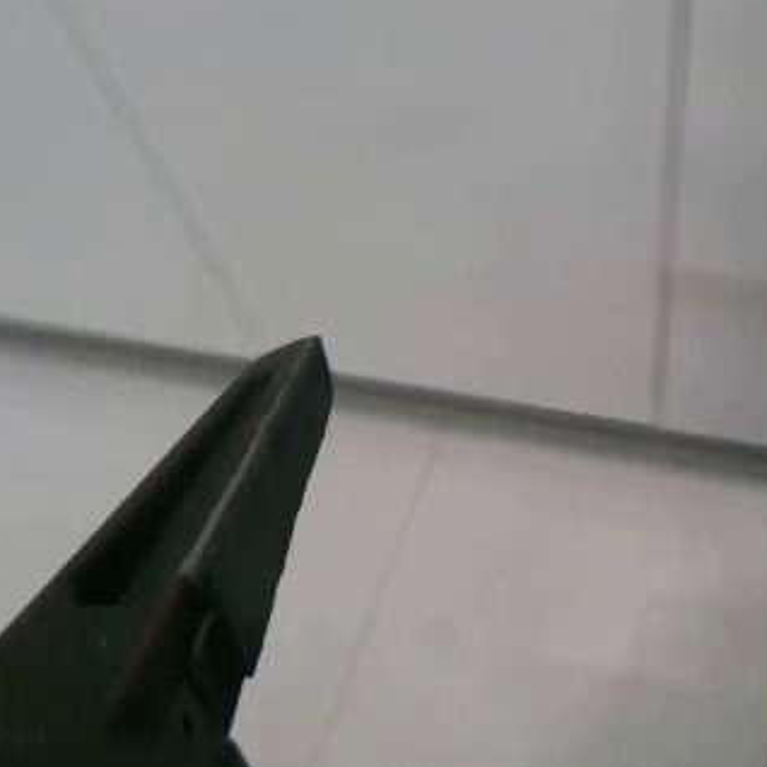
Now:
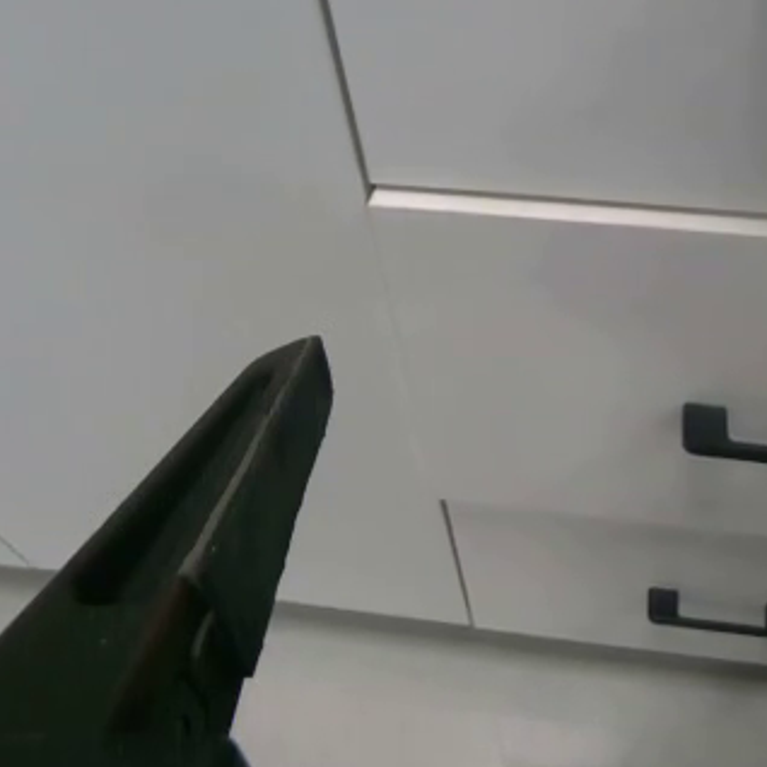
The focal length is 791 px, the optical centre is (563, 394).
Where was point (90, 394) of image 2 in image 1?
[396, 159]
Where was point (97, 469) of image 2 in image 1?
[373, 243]
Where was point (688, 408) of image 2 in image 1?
out of view
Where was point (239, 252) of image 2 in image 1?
[578, 3]
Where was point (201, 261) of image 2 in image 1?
[541, 14]
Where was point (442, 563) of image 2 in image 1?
[652, 346]
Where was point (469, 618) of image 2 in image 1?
[655, 415]
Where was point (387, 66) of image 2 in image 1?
out of view
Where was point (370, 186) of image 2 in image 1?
out of view
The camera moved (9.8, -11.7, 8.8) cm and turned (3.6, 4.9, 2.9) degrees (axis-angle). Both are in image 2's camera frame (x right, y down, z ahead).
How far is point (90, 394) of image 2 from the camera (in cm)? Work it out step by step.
In image 1: (396, 159)
Lens distortion: small
Corrected for the turn = (396, 159) rotated by (-3.6, -4.9, -2.9) degrees = (317, 218)
Parallax in x = 317 - 90 = 227 px
Pixels from centre = 317 - 563 = -246 px
Depth = (focal length × move right - pixels from centre × move ahead) / parallax = (791 × 9.8 - (-246) × 8.8) / 227 = (7751.8 - (-2164.8)) / 227 = 9916.6 / 227 = 43.7 cm
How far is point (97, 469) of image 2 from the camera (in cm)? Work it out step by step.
In image 1: (373, 243)
Lens distortion: small
Corrected for the turn = (373, 243) rotated by (-3.6, -4.9, -2.9) degrees = (296, 303)
Parallax in x = 296 - 97 = 199 px
Pixels from centre = 296 - 563 = -267 px
Depth = (focal length × move right - pixels from centre × move ahead) / parallax = (791 × 9.8 - (-267) × 8.8) / 199 = (7751.8 - (-2349.6)) / 199 = 10101.4 / 199 = 50.8 cm
